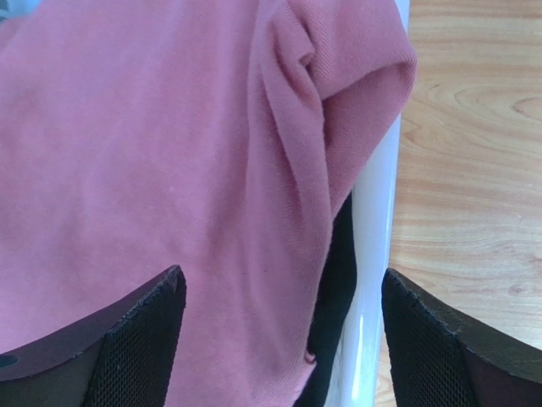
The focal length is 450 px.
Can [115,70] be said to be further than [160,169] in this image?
Yes

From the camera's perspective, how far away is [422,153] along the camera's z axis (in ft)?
0.839

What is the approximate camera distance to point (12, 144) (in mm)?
202

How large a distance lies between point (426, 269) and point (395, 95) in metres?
0.147

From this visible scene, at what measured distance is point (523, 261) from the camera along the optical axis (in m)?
0.255

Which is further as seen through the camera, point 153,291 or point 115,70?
point 115,70

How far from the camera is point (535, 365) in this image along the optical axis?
0.229 ft

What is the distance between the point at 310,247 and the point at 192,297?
0.052 meters

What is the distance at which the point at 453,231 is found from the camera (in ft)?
0.854

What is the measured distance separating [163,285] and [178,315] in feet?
0.062

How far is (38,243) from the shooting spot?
0.186m

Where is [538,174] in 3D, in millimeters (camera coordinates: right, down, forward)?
(148, -16, 245)

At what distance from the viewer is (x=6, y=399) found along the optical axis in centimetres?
5.4

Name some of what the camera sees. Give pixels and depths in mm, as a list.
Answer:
- dusty pink t-shirt (93, 172): 192 mm
- black cloth (334, 308): 171 mm

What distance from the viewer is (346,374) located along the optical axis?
17.6cm

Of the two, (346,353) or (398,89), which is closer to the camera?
(398,89)

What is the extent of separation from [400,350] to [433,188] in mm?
159

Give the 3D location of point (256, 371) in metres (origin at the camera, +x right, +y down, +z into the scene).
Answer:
(-0.005, 0.060, 0.158)
